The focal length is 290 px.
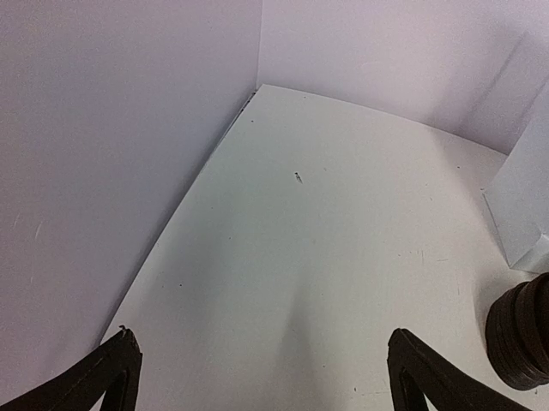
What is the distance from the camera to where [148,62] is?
15.4 cm

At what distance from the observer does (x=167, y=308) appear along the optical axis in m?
0.18

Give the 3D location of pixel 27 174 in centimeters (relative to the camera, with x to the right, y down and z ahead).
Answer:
(-9.7, -1.1, 9.0)

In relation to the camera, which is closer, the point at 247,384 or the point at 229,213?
the point at 247,384

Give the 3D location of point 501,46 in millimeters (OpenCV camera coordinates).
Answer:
(340, -223, 286)

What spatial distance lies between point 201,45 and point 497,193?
352 millimetres

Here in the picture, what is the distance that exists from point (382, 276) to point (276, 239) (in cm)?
9.0

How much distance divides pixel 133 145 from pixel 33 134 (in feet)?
0.25

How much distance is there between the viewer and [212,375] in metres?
0.15

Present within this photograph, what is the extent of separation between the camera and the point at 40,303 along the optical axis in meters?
0.10

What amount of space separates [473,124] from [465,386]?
469 mm

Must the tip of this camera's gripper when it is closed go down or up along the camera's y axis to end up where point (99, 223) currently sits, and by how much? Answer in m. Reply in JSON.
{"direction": "up", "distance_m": 0.040}

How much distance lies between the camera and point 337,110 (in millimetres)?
392

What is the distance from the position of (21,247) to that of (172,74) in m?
0.15

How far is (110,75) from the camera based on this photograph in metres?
0.12

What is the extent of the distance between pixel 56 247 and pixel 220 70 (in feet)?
0.73

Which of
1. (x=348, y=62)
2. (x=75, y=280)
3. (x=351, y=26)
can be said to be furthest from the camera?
(x=348, y=62)

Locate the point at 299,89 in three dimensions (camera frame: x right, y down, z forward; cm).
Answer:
(5.2, -17.5, 43.5)

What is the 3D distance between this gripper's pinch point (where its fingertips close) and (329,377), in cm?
9.7

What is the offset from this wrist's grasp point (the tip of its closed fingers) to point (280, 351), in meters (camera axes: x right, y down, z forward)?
(0.009, 0.044, 0.077)

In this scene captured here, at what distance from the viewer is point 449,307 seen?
0.19 meters

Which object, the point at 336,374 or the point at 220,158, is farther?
the point at 220,158

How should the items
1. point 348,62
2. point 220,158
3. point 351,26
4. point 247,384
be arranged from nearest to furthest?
point 247,384 → point 220,158 → point 351,26 → point 348,62

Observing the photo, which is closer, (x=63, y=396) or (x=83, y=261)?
(x=63, y=396)

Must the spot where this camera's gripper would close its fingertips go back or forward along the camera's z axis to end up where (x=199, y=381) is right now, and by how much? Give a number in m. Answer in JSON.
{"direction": "forward", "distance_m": 0.058}

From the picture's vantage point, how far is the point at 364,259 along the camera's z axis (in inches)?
8.77

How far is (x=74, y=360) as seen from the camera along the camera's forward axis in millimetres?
131
